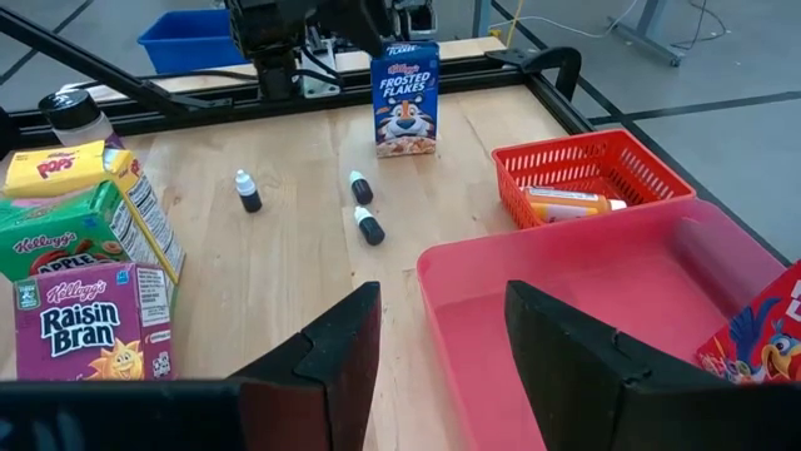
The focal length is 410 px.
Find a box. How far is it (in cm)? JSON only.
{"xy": [404, 74], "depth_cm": 42.5}
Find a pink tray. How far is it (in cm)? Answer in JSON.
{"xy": [660, 268], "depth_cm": 36.4}
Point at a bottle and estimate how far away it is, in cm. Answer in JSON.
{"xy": [70, 110], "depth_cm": 38.6}
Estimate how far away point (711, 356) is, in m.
0.29
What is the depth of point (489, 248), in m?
0.32
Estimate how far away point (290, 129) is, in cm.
54.7
